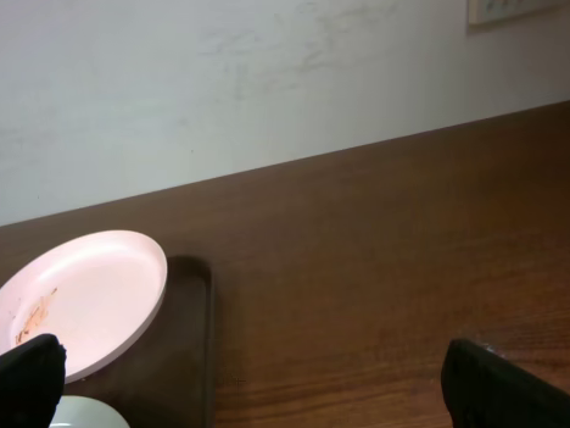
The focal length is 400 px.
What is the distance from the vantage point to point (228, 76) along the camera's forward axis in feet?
1.81

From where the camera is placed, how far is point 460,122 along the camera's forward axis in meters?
0.63

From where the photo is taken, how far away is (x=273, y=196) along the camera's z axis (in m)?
0.53

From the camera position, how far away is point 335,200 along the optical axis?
495 millimetres

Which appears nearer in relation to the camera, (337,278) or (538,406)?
(538,406)

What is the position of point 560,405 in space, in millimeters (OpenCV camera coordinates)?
(44, 30, 67)

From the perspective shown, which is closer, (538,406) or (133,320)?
(538,406)

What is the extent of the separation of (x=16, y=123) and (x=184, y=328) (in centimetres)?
43.1

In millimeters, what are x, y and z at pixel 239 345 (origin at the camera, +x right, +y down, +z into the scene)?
(-38, 107, 320)

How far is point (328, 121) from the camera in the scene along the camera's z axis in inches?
23.80

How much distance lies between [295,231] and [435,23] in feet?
1.16

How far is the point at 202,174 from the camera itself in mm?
620

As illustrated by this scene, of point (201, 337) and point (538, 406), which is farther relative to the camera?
point (201, 337)

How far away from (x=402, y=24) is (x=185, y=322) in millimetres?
477

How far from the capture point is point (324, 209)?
482 mm

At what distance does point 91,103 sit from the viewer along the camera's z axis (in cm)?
54.4

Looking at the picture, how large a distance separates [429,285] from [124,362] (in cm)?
26.4

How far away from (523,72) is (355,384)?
550 millimetres

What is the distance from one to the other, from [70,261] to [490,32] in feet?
2.04

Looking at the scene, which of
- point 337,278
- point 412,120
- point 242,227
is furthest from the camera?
point 412,120

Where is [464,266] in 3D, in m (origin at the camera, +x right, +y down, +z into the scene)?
(0.156, 0.046, 0.359)

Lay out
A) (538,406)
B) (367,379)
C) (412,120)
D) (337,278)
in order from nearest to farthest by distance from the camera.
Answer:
(538,406), (367,379), (337,278), (412,120)

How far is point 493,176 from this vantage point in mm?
481
